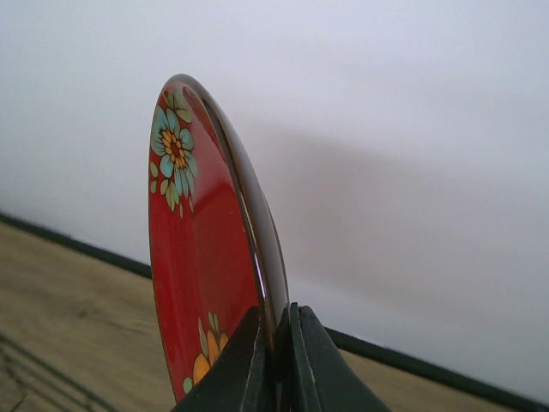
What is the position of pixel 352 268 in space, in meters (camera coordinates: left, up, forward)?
(-0.111, -0.086, 0.463)

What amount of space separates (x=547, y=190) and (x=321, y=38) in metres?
0.265

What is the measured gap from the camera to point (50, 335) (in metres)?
0.471

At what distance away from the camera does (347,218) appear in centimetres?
41.5

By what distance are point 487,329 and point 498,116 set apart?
314 millimetres

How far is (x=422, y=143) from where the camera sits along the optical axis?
1.095ft

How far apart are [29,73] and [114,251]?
0.316 metres

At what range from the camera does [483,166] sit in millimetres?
330

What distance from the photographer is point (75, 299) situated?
0.518m

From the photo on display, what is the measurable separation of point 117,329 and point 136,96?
0.335 m

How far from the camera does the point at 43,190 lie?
0.564m

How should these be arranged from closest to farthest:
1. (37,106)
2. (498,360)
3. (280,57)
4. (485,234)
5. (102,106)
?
(280,57)
(485,234)
(102,106)
(37,106)
(498,360)

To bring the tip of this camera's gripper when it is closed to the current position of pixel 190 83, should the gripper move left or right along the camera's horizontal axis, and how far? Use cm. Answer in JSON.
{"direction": "left", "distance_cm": 2.9}

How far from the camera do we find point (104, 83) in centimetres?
39.8

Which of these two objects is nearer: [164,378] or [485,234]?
[485,234]

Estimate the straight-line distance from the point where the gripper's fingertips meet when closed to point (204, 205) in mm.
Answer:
68

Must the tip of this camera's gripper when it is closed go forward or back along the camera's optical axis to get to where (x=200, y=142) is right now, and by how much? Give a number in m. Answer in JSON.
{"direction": "forward", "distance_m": 0.039}

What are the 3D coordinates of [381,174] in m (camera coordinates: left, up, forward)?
(-0.119, 0.034, 0.367)

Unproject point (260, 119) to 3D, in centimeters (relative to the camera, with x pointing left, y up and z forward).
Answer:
(1.4, 9.5, 36.9)

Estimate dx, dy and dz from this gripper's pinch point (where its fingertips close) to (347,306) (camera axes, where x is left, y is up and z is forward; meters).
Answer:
(-0.114, -0.121, 0.419)

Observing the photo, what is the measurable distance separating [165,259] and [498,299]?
0.430 metres

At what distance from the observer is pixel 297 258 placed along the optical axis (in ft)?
1.584

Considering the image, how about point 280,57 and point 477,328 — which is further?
point 477,328

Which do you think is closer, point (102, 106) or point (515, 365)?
point (102, 106)

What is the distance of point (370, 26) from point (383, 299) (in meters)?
0.358

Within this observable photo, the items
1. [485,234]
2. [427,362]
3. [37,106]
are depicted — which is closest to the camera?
[485,234]

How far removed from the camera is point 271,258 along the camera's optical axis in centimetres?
7.9
